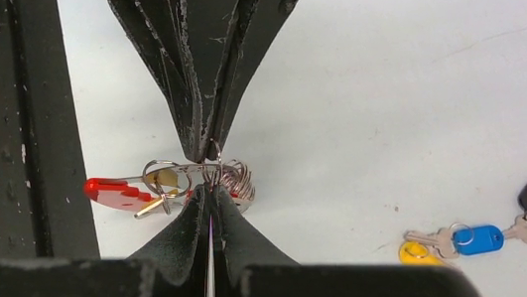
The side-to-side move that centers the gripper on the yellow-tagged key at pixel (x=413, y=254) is 163 mm right.
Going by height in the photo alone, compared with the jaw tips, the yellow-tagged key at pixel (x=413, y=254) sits lower.
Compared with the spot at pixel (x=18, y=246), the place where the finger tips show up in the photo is higher.
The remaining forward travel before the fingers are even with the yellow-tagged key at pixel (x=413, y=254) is 49 mm.
